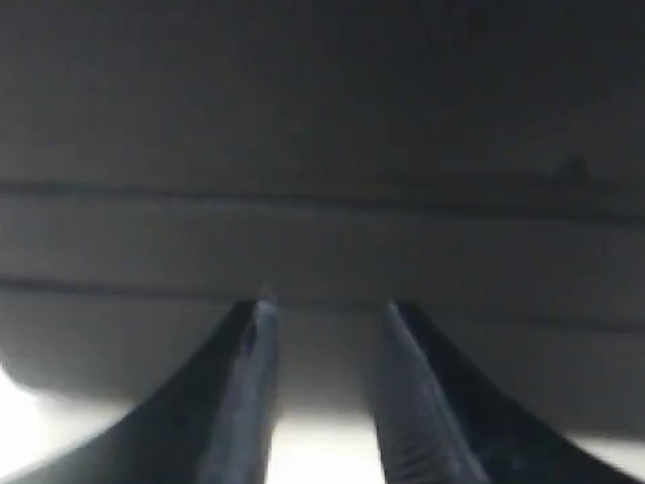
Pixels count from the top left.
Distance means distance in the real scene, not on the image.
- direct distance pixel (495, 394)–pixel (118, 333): 15.5 centimeters
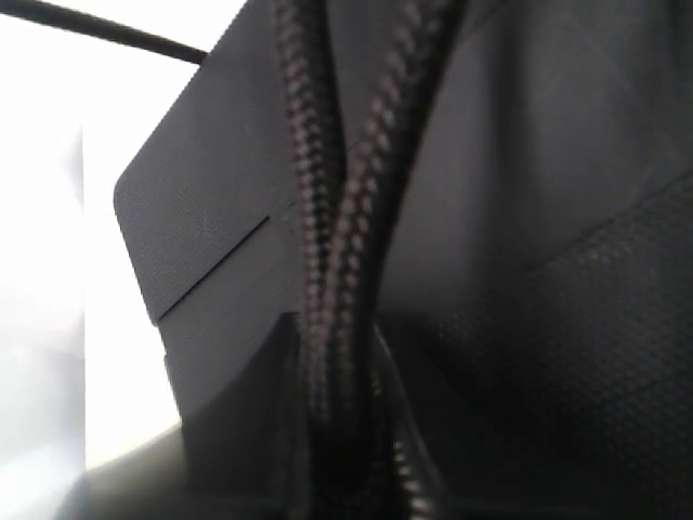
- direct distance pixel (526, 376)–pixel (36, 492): 40.0 centimeters
